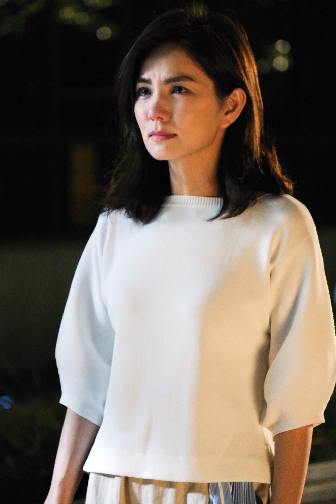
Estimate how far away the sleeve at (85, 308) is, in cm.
495.0
